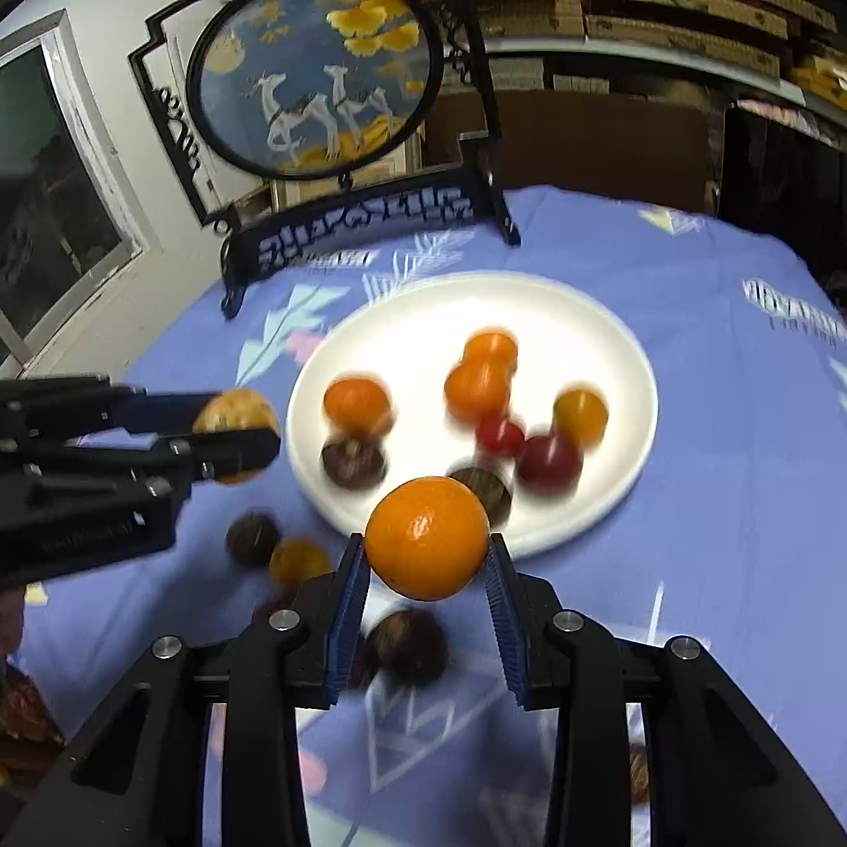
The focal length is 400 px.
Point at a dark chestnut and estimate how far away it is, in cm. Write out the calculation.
Pixel: (354, 462)
Edges: (322, 463), (386, 463)
Apparent span = 386 - 322 = 64 px
Real span ≈ 4.0 cm
Depth = focal length * real span / apparent span = 400 * 4.0 / 64 = 25.0 cm
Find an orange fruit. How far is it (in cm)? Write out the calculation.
Pixel: (427, 530)
Edges: (381, 579), (475, 498)
Apparent span = sqrt((475 - 381)^2 + (579 - 498)^2) = 124 px
Real span ≈ 3.5 cm
Depth = focal length * real span / apparent span = 400 * 3.5 / 124 = 11.3 cm
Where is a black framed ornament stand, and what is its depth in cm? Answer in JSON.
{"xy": [459, 192], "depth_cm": 44.6}
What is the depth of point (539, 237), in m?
0.437
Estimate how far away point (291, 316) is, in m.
0.417
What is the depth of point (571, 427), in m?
0.232
